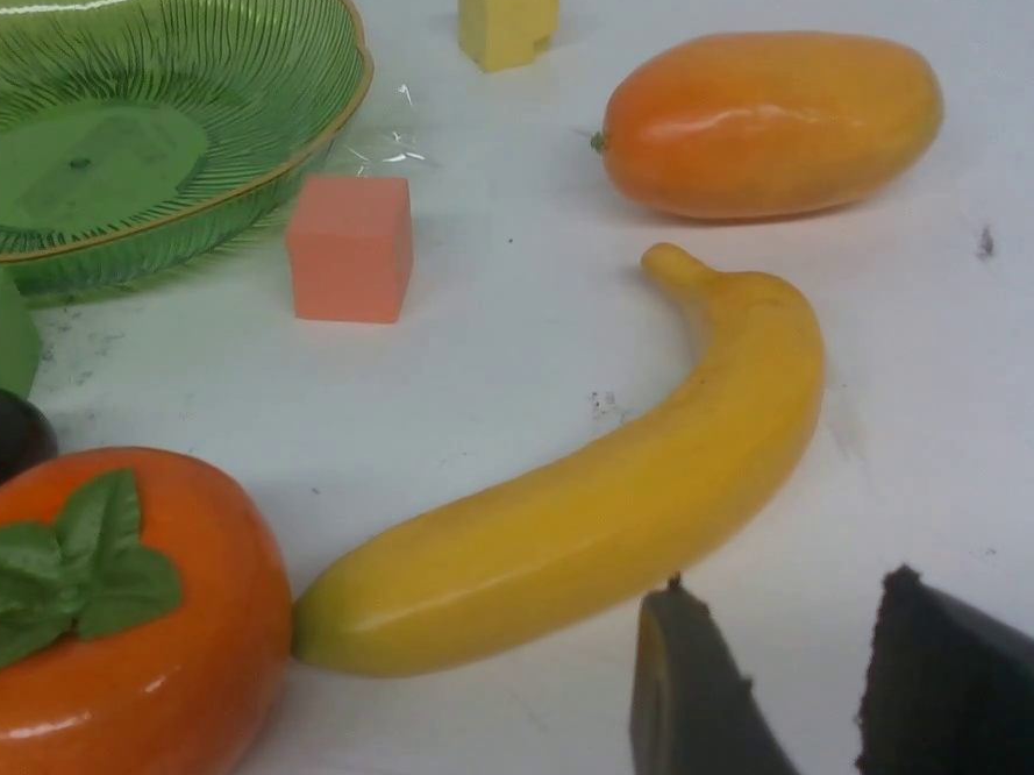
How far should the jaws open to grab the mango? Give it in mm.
63 millimeters
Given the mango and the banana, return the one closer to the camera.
the banana
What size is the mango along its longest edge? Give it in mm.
116 millimeters
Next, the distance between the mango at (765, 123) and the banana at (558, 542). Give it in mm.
182 millimeters
